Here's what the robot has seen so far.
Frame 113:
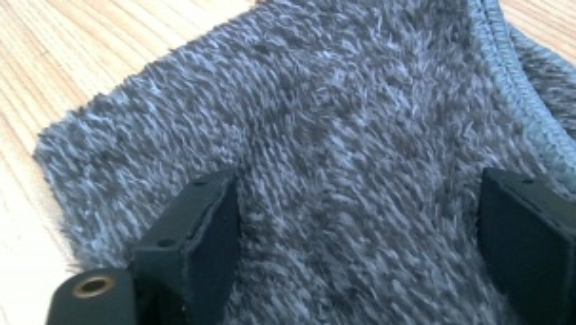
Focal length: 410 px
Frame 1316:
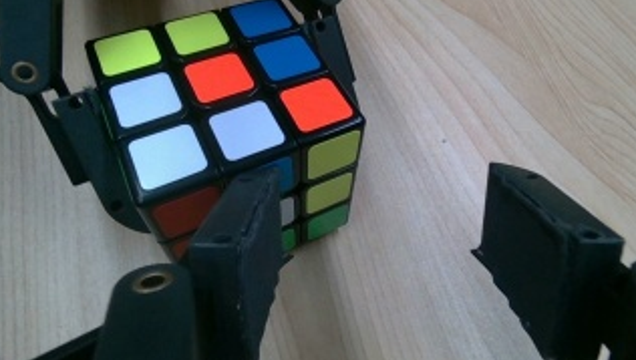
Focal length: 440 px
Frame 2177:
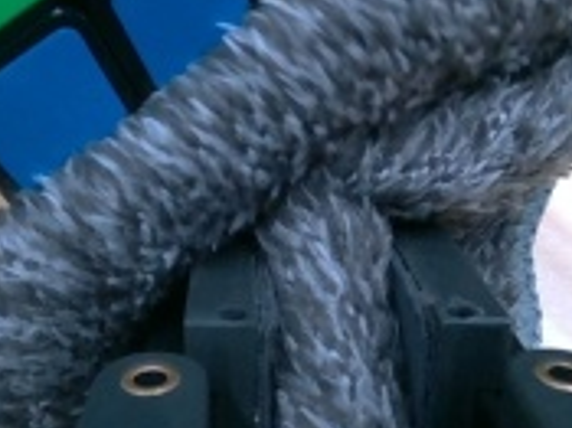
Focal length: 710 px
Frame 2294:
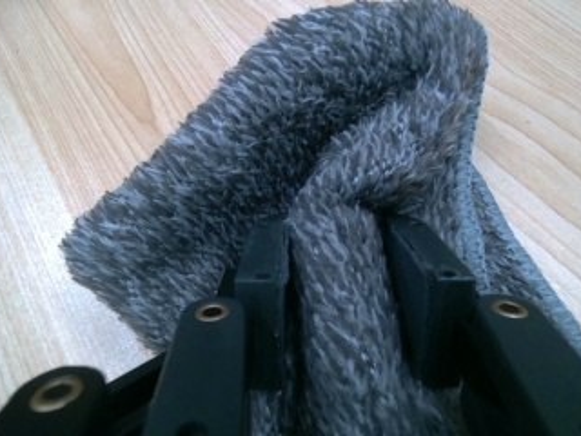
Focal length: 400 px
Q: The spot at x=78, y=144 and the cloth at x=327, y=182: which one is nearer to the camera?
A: The cloth at x=327, y=182
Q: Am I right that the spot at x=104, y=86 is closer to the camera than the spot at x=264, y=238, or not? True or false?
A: False
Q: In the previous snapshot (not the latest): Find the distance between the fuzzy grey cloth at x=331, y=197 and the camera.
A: 0.087 m
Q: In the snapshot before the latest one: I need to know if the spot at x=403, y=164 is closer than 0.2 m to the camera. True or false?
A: True
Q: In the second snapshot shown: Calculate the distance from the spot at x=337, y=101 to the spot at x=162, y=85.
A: 0.037 m
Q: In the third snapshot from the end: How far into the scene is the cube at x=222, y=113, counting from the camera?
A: 0.091 m
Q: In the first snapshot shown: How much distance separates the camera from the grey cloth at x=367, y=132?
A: 0.105 m
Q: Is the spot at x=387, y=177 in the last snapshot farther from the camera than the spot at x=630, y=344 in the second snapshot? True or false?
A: True
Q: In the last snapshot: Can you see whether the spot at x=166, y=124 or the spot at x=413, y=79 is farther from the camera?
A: The spot at x=166, y=124
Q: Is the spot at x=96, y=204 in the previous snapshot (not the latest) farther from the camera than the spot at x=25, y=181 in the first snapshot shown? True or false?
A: False
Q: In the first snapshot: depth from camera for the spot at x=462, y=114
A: 0.107 m
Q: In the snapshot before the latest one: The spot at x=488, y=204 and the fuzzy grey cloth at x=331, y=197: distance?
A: 0.022 m
